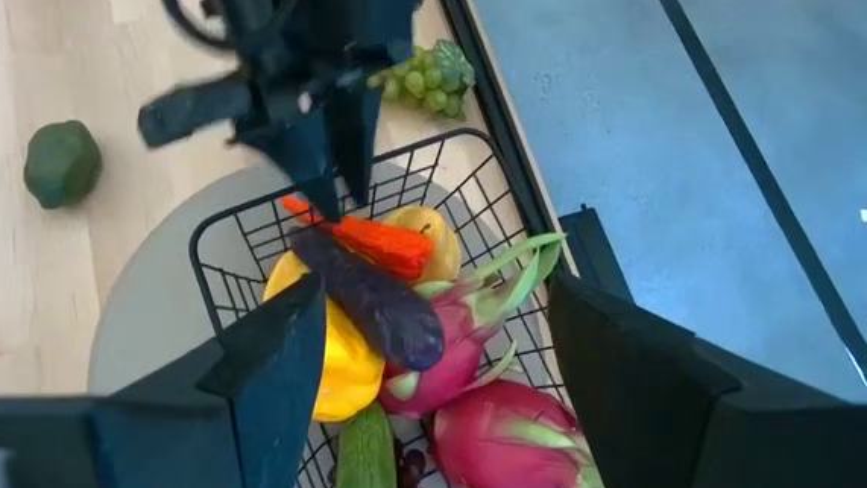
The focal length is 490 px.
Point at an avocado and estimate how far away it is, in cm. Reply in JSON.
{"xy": [63, 169], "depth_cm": 39.5}
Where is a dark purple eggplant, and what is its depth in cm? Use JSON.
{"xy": [392, 315], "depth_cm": 29.1}
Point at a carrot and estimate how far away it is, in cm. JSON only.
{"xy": [397, 247], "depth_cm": 35.0}
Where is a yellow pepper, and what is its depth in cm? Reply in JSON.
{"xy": [353, 373], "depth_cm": 30.0}
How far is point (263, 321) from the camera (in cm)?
8.0
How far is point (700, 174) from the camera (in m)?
1.422
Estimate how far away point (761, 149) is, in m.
1.483
